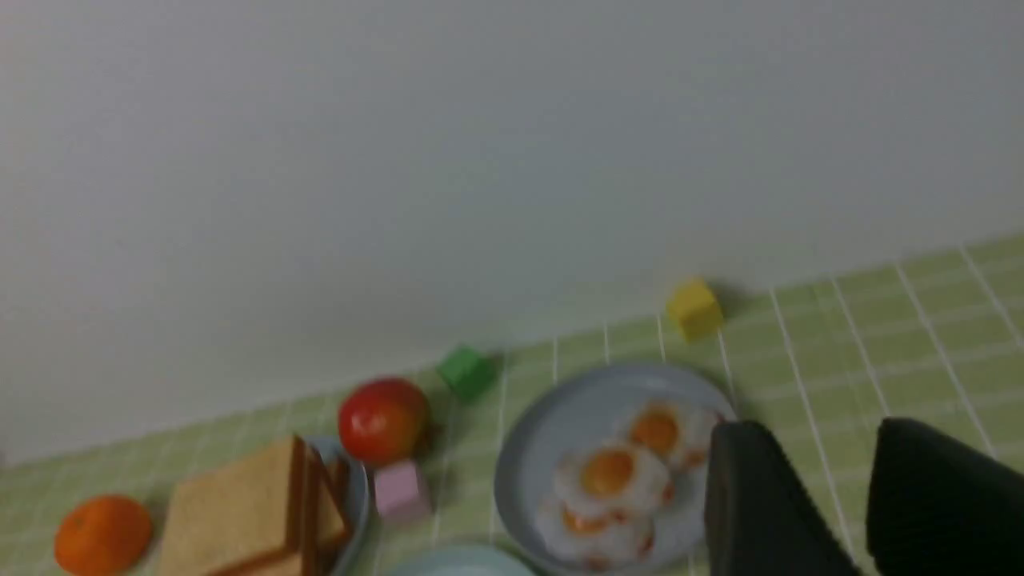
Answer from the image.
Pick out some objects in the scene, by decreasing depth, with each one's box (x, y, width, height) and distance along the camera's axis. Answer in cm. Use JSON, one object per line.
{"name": "green cube", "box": [438, 346, 57, 56], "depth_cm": 55.0}
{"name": "orange fruit", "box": [54, 495, 99, 81], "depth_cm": 54.8}
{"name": "gray plate", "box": [305, 435, 67, 141], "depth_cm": 51.3}
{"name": "yellow cube", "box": [666, 278, 58, 64], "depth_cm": 50.6}
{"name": "gray plate", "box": [494, 363, 242, 213], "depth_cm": 50.4}
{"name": "red apple", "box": [338, 378, 92, 90], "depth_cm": 50.3}
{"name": "bread slice", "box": [158, 437, 148, 139], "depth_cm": 49.0}
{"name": "bread slice", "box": [310, 454, 40, 108], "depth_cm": 48.7}
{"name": "pink cube", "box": [374, 460, 58, 64], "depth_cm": 48.6}
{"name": "fried egg", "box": [626, 401, 98, 70], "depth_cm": 46.2}
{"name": "fried egg", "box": [554, 440, 120, 80], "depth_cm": 45.0}
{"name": "fried egg", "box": [535, 496, 119, 74], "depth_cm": 42.3}

